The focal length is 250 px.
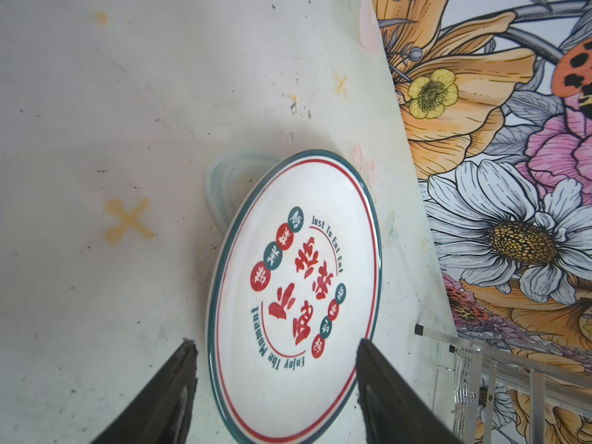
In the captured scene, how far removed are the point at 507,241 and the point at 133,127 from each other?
55.5 cm

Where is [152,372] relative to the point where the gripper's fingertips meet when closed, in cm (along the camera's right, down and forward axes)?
(-6.4, 2.3, 2.7)

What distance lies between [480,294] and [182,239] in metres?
0.671

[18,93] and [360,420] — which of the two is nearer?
[18,93]

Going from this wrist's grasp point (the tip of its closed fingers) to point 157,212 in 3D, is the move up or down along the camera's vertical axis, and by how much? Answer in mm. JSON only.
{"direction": "up", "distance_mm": 53}

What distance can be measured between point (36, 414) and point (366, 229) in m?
0.245

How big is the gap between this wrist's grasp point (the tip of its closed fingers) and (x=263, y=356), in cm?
8.8

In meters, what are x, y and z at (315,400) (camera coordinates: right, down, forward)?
(0.014, 0.134, 0.207)

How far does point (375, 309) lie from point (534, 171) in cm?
28.6

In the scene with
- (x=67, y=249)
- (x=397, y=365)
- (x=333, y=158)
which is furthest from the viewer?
(x=397, y=365)

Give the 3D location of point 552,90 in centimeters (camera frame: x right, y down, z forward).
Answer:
(27.1, -13.1, 28.2)

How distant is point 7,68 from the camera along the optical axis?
7.9 centimetres

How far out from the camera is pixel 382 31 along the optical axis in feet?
1.000

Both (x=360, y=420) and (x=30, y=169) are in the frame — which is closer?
(x=30, y=169)

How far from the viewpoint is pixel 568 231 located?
1.289ft

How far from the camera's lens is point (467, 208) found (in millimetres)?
438

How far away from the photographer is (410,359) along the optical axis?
0.430 metres

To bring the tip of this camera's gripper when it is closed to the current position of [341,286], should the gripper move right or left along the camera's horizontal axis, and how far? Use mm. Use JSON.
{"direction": "right", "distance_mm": 51}

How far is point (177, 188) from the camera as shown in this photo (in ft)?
0.417

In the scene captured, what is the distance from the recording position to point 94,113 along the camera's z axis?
0.325 ft

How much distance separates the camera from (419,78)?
0.327 m

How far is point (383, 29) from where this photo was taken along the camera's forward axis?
0.303 m

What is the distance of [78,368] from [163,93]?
4.80 inches

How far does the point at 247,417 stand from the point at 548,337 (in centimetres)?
73.7

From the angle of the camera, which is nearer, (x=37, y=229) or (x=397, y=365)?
(x=37, y=229)

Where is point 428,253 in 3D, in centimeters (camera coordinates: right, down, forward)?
(24.8, 5.4, 49.4)

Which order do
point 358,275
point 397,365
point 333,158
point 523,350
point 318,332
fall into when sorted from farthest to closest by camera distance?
1. point 523,350
2. point 397,365
3. point 358,275
4. point 318,332
5. point 333,158
